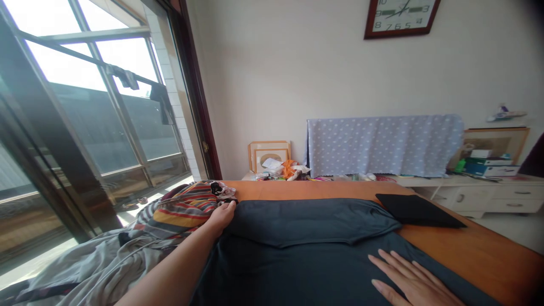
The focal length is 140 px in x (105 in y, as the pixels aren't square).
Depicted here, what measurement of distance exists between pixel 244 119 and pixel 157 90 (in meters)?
1.469

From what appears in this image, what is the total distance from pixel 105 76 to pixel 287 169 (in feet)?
8.444

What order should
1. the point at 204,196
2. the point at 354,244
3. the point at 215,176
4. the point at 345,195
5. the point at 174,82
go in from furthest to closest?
the point at 215,176
the point at 174,82
the point at 345,195
the point at 204,196
the point at 354,244

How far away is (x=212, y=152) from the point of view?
1.387 metres

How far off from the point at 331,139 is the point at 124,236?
1426 mm

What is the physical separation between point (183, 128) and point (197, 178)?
0.728 metres

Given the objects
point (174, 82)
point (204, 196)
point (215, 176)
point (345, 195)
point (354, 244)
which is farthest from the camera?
point (215, 176)

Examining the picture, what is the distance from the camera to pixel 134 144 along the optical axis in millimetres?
2224

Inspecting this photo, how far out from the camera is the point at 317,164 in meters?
1.348

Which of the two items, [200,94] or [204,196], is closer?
[204,196]

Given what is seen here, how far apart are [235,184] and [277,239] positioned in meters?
0.504

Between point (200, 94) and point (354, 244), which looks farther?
point (200, 94)

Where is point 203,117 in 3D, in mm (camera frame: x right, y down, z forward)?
(-637, -484, 1242)

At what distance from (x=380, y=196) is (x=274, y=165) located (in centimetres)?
99.8

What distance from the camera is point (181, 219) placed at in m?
0.397

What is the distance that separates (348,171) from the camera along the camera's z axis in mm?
1376

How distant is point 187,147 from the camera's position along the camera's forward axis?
1.373 m

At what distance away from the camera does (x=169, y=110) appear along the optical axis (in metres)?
2.103

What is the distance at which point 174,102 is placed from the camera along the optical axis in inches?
47.74

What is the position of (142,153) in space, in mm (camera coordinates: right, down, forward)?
(-2267, -82, 2354)

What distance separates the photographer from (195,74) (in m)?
1.111

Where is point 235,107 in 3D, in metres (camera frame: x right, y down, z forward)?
(-0.414, -0.732, 1.496)

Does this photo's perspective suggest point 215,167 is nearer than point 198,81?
No
